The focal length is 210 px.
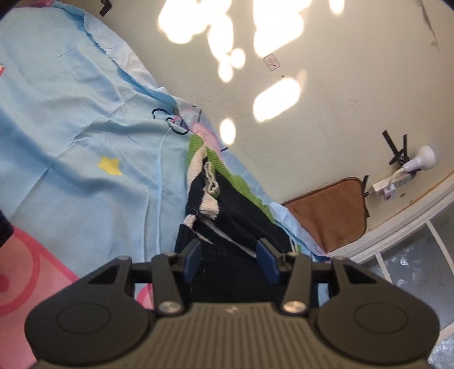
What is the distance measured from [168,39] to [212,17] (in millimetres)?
99

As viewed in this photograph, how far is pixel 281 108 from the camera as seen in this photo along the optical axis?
0.44 m

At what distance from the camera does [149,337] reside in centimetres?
4.3

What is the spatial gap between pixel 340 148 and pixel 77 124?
1.841ft

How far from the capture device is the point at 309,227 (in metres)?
0.67

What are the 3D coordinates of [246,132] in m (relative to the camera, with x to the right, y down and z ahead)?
(0.032, -0.143, 0.479)

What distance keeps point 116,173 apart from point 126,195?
0.03 meters

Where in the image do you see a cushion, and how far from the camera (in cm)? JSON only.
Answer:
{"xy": [326, 215], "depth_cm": 63.3}

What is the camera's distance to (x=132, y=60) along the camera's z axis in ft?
0.98

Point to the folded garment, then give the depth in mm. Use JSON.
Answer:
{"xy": [227, 227], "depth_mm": 283}

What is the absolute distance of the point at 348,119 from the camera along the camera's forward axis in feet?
1.47

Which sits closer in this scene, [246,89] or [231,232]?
[231,232]

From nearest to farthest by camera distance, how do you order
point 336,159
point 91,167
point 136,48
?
1. point 91,167
2. point 136,48
3. point 336,159

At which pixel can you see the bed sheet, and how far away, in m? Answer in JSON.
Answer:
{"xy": [85, 142], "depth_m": 0.163}

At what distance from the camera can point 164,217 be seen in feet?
0.71

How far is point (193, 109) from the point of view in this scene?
40.0cm

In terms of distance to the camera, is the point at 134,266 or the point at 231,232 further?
the point at 231,232

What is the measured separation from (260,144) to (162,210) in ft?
1.13

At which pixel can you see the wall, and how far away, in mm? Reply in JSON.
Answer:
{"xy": [341, 85], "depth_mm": 392}

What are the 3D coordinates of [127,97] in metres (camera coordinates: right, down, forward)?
(-0.148, -0.138, 0.252)

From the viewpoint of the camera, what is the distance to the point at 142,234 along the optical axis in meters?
0.18
